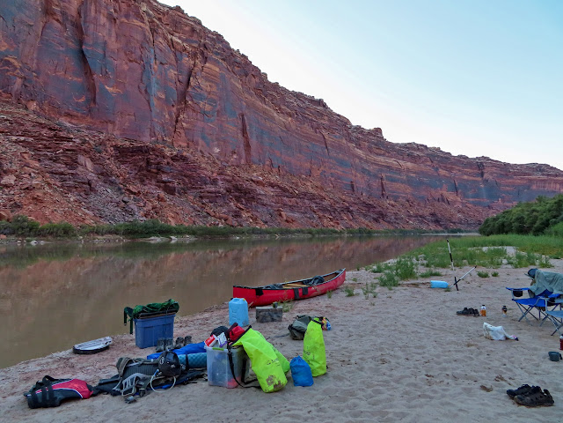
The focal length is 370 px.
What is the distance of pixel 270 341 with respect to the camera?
5.79 m

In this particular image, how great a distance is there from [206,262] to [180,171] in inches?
1057

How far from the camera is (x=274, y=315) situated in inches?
287

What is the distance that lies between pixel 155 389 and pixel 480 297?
25.3 ft

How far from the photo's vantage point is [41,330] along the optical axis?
23.8 feet

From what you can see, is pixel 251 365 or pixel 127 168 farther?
pixel 127 168

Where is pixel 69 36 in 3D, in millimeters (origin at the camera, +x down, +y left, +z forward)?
(-19782, 23968, 41812)

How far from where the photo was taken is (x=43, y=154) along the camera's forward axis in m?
31.8

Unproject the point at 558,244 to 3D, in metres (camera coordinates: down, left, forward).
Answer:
(1.75, -14.69, 19.59)

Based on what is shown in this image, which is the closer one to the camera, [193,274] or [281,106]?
[193,274]

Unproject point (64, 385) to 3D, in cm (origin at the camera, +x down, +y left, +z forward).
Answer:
(190, 237, 403)

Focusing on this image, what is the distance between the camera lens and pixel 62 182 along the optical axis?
3108 centimetres

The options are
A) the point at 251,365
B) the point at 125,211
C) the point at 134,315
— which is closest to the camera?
the point at 251,365

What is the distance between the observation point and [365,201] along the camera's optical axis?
3063 inches

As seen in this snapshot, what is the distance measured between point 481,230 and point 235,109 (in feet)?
131

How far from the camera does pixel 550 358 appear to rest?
4.48m

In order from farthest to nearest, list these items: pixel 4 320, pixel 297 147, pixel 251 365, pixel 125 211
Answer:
pixel 297 147, pixel 125 211, pixel 4 320, pixel 251 365

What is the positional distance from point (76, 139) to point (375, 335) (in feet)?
122

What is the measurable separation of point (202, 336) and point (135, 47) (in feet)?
159

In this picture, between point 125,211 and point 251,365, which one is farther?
point 125,211

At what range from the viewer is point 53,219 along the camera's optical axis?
27266 mm

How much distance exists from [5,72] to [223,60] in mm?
31316

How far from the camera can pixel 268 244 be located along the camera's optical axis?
3353cm
